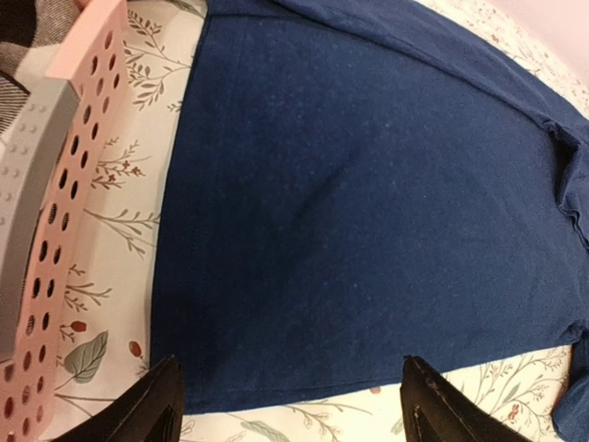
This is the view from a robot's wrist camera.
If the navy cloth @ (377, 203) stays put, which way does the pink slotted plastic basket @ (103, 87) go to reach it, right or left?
right
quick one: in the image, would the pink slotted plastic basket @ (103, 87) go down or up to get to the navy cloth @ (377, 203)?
down
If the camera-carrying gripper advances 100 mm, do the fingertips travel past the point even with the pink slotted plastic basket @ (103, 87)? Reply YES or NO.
YES
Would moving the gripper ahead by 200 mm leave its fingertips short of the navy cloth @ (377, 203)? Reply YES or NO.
NO
